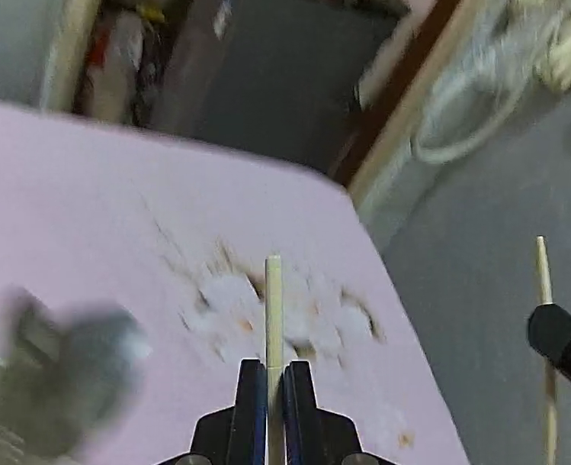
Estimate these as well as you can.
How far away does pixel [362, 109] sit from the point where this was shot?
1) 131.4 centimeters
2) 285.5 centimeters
1) 131.4 centimeters
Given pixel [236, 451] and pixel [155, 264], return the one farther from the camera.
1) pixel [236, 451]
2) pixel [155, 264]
2) pixel [155, 264]
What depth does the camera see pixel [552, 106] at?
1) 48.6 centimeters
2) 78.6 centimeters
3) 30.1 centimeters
2) 78.6 centimeters
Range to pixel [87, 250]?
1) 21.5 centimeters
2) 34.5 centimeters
2) 34.5 centimeters
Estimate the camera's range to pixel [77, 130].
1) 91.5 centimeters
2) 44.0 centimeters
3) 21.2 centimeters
2) 44.0 centimeters
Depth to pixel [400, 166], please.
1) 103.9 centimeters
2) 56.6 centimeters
1) 103.9 centimeters
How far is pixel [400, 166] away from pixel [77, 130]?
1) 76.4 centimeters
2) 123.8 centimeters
1) 76.4 centimeters
